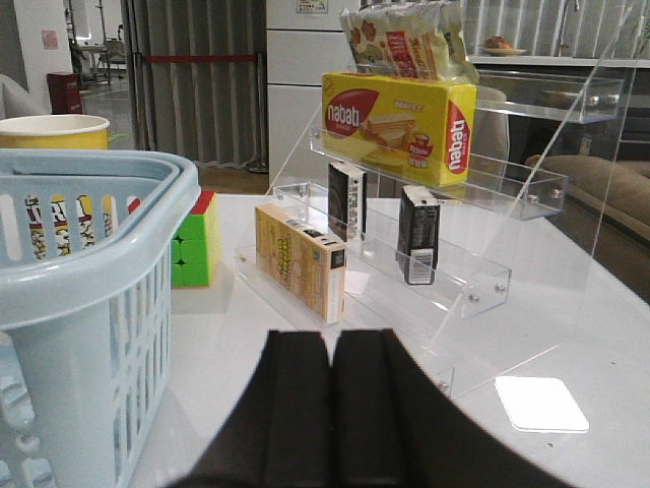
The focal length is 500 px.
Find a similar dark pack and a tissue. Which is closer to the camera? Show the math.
Similar dark pack: pixel (346, 200), depth ≈ 50.0 cm
Tissue: pixel (419, 236), depth ≈ 41.3 cm
Compare the depths: 41.3 < 50.0
Answer: tissue
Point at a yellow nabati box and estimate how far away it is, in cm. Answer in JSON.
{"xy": [398, 124], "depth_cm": 48.6}
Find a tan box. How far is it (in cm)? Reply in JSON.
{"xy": [299, 259], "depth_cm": 51.5}
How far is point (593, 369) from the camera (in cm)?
45.0
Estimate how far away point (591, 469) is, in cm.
34.4
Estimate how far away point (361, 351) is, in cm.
10.4
